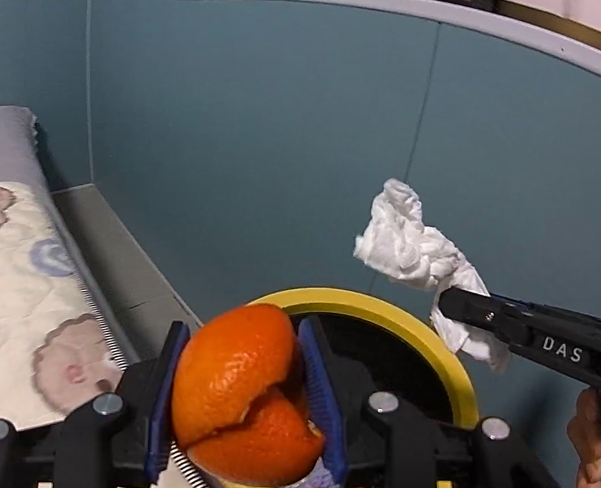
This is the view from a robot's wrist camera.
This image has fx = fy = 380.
The distance between the lens and pixel column 520, row 71 is 32.7 cm.
Pixel column 70, row 12 is at a depth of 114.4 cm.
Pixel column 109, row 128 has a depth from the camera of 127.2 cm.
The range from the camera to pixel column 167, row 178 is 98.6 cm.
The distance separating pixel column 520, row 71 and pixel column 148, row 263 is roughly 121.3 cm.
Pixel column 167, row 178 lies at a distance from pixel column 388, row 90 of about 71.3 cm.
